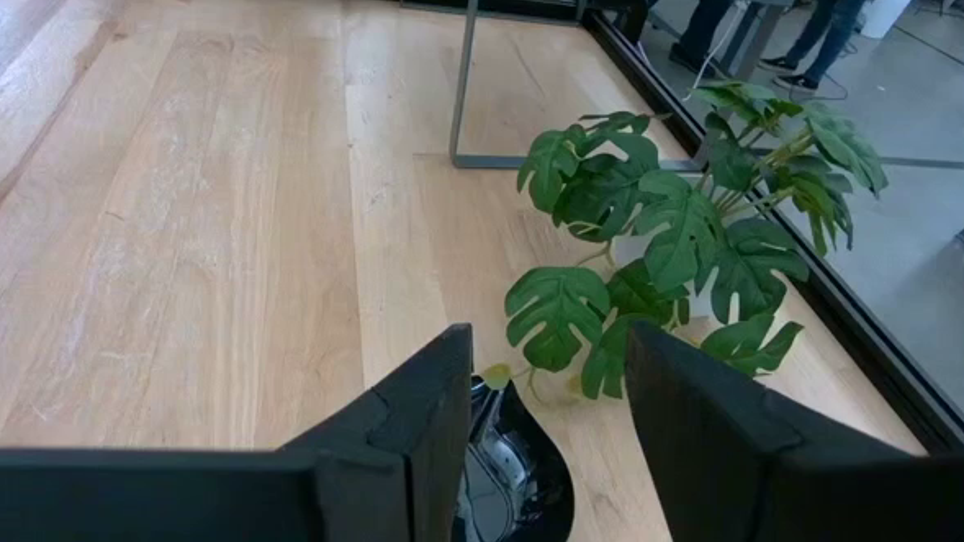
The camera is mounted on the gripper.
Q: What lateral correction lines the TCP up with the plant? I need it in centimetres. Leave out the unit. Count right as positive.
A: 4.7
